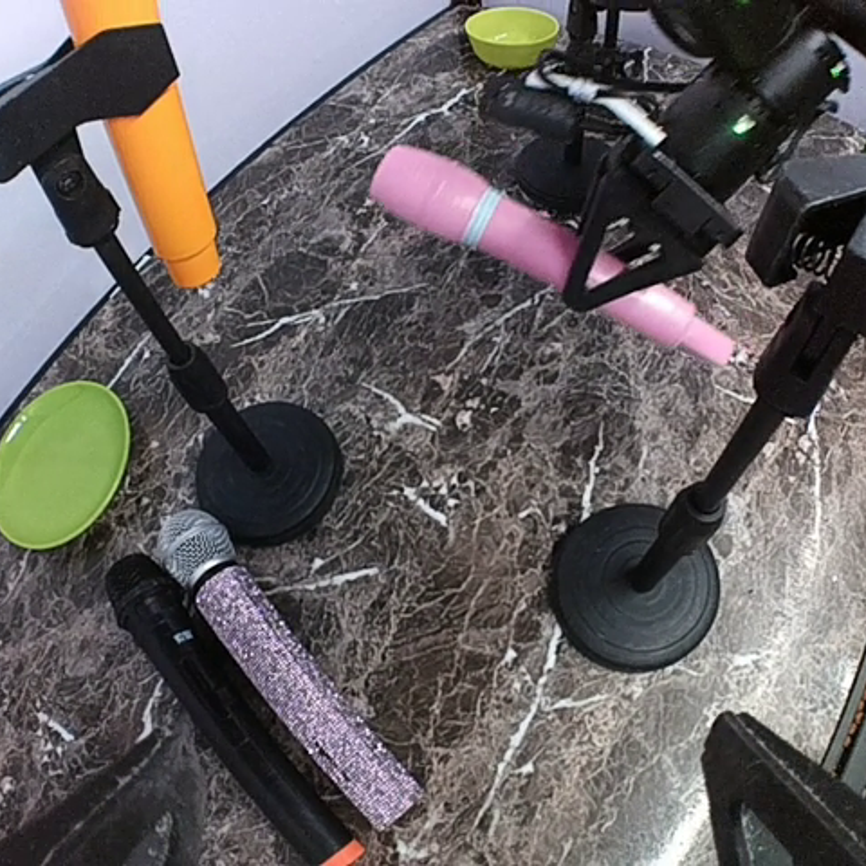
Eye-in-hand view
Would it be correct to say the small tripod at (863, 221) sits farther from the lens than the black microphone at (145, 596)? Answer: no
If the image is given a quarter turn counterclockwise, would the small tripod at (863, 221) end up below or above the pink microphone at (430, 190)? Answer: above
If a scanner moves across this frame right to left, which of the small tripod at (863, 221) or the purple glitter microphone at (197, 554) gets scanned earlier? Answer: the small tripod
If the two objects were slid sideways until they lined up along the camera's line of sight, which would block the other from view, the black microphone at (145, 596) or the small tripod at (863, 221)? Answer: the small tripod
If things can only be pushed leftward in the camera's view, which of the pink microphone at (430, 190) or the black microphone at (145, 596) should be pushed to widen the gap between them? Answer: the black microphone
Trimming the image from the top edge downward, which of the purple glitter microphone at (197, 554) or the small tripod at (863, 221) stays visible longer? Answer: the purple glitter microphone
